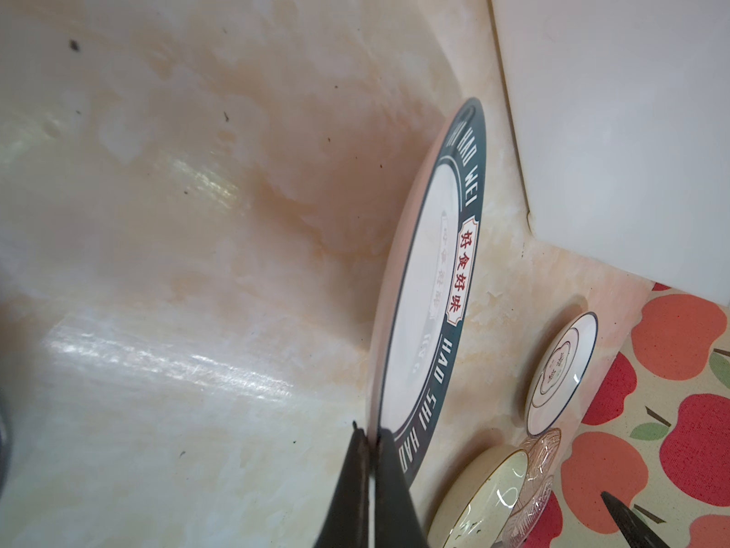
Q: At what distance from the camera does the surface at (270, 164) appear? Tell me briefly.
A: The camera is separated from the surface at (270, 164) by 13.2 cm.
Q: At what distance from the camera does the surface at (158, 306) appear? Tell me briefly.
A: The camera is separated from the surface at (158, 306) by 12.5 cm.
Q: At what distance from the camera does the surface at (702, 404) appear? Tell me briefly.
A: The camera is separated from the surface at (702, 404) by 60.4 cm.
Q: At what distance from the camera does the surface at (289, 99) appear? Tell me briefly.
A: The camera is separated from the surface at (289, 99) by 12.8 cm.
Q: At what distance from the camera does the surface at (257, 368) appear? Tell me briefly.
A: The camera is separated from the surface at (257, 368) by 16.0 cm.
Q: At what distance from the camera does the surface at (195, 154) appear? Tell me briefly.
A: The camera is separated from the surface at (195, 154) by 11.5 cm.
